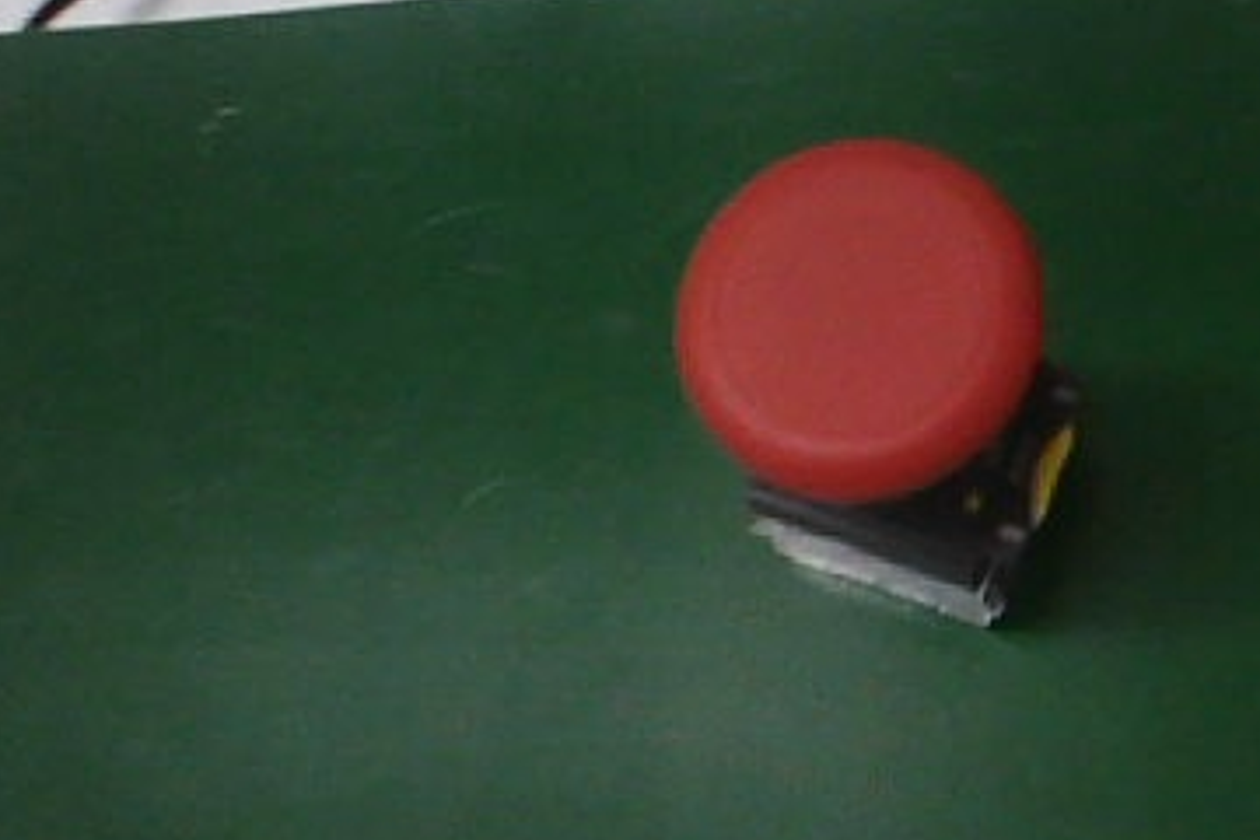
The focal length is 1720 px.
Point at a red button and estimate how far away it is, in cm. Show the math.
Position in the image: (862, 299)
Endpoints: (731, 451), (993, 189)
Span in pixels = √((993 − 731)² + (451 − 189)²) = 371 px
Actual span ≈ 3.7 cm
Distance = focal length × actual span / span in pixels = 1720 × 3.7 / 371 = 17.2 cm
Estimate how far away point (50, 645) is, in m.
0.265
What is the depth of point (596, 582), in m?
0.252
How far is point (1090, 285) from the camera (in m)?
0.249
